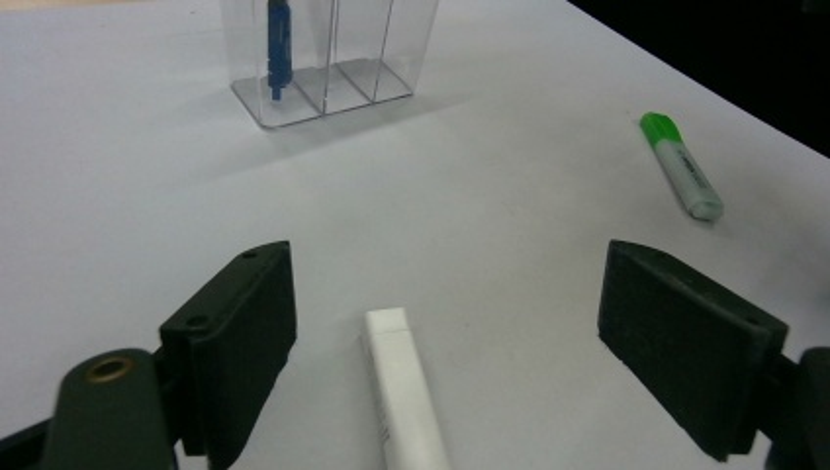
Out of the white marker near [402, 390] and the highlighter near [682, 179], which is closer in?
[a] the highlighter [b] the white marker
[b]
What's the highlighter near [682, 179]'s width?
[a] 2 inches [b] 1 inch
[b]
